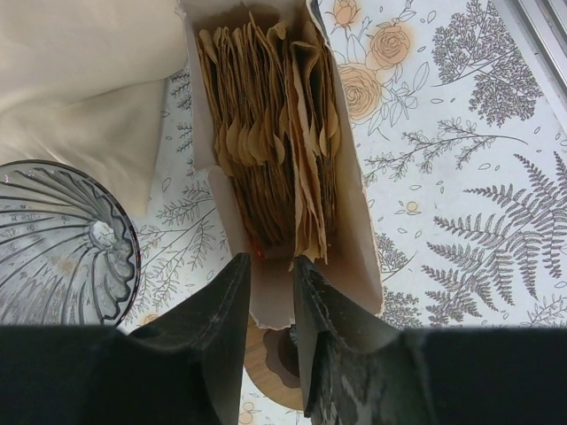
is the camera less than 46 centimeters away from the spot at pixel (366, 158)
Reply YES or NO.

YES

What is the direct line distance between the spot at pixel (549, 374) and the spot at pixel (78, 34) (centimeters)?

roughly 26.8 centimeters

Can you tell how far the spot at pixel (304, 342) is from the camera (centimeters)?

roughly 10.8 centimeters

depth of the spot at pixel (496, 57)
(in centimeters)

roughly 27.0 centimeters

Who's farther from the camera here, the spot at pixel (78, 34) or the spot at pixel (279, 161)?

the spot at pixel (78, 34)

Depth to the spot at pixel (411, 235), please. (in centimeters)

roughly 28.7 centimeters

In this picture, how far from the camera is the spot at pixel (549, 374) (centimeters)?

roughly 3.1 centimeters

